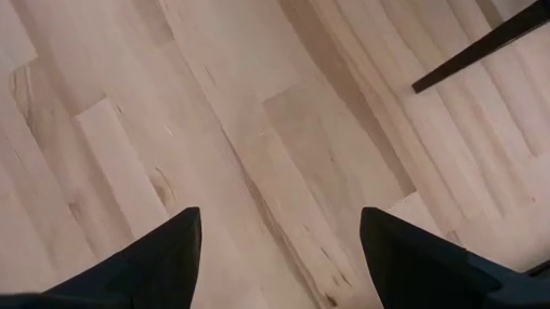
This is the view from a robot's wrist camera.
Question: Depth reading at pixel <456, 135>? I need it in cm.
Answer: 35.7

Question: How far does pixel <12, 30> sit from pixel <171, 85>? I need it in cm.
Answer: 19.0

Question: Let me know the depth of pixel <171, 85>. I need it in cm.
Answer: 36.3

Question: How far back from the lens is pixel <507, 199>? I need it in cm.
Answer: 35.4

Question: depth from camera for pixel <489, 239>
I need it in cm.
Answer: 35.3

